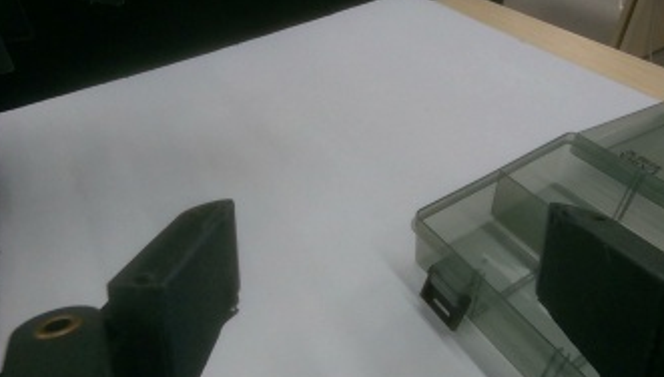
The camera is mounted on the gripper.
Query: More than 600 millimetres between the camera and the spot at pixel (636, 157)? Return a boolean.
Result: false
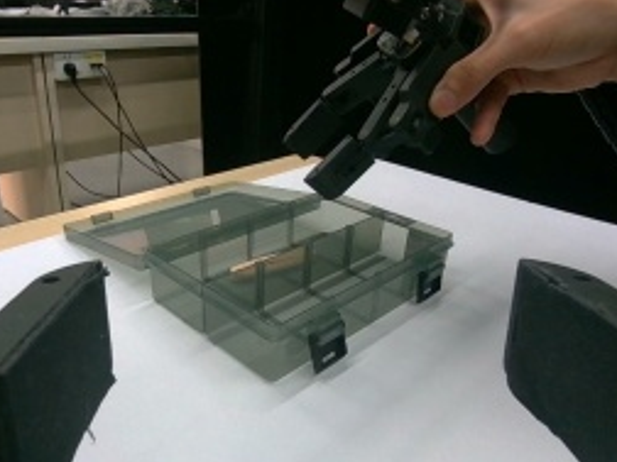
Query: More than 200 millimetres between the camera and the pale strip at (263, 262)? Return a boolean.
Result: true
